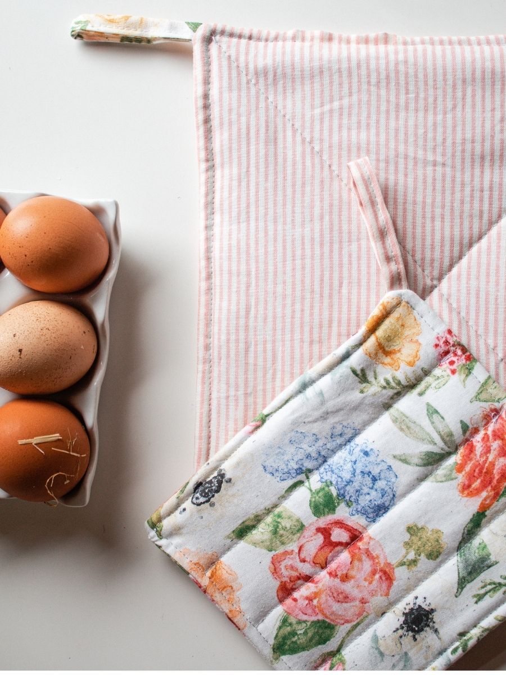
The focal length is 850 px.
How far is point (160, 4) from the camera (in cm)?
47.4
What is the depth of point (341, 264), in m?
0.441
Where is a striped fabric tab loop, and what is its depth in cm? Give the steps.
Pixel: (377, 223)
Opposite edges: (357, 160), (398, 288)
Span in pixels = √((398 - 357)² + (288 - 160)²) = 134 px
Actual span ≈ 6.9 cm
Depth = focal length × actual span / span in pixels = 850 × 6.9 / 134 = 43.8 cm
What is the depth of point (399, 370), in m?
0.423
